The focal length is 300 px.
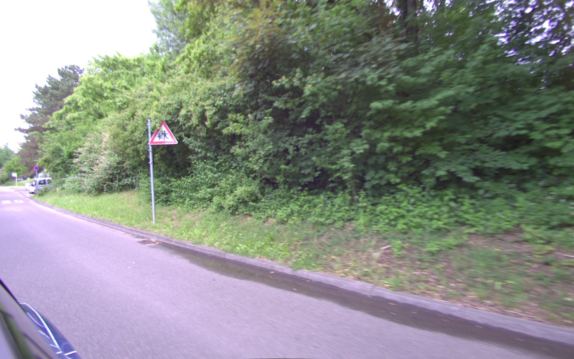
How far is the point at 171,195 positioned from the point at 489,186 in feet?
31.0

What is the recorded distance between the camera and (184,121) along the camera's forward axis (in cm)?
811

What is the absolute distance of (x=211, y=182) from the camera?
29.4ft

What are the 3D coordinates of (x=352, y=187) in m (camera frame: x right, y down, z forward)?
(1.64, 0.19, 6.95)

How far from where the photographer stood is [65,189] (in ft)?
68.8

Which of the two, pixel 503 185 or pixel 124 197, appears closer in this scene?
pixel 503 185

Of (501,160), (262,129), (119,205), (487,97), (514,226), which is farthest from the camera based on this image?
(119,205)

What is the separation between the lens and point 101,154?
57.7ft

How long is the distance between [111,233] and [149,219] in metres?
1.08

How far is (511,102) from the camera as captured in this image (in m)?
4.95

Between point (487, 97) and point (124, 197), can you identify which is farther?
point (124, 197)

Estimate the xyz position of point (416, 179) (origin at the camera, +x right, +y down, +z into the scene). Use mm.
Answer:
(2514, 9, 5585)

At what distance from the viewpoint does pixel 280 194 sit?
23.8 feet

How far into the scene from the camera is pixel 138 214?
10.3 metres

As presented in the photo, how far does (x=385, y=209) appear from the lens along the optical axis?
17.4 feet

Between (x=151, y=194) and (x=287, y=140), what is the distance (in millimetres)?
7277

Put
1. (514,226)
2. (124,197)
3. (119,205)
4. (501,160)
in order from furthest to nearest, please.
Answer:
(124,197)
(119,205)
(501,160)
(514,226)

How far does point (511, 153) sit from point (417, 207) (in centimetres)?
166

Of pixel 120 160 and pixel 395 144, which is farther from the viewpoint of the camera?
pixel 120 160

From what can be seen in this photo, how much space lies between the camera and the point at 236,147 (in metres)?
8.19

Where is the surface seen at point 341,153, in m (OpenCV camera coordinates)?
(1.14, -0.48, 5.78)

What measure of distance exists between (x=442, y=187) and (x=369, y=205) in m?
1.40

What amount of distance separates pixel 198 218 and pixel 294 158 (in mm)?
3238
